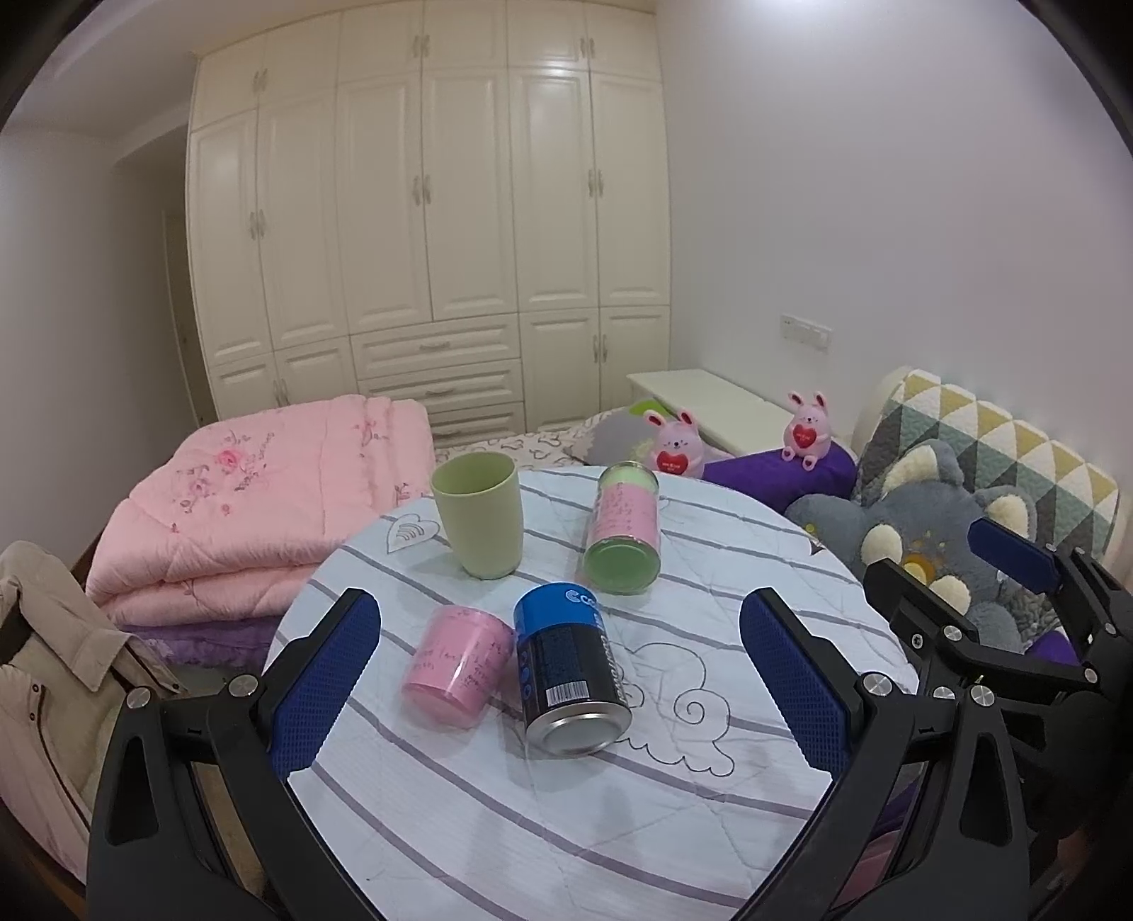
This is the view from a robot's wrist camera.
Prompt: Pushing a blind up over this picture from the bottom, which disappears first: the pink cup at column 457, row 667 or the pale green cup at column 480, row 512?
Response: the pink cup

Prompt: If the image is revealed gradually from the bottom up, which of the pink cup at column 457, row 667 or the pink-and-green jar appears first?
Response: the pink cup

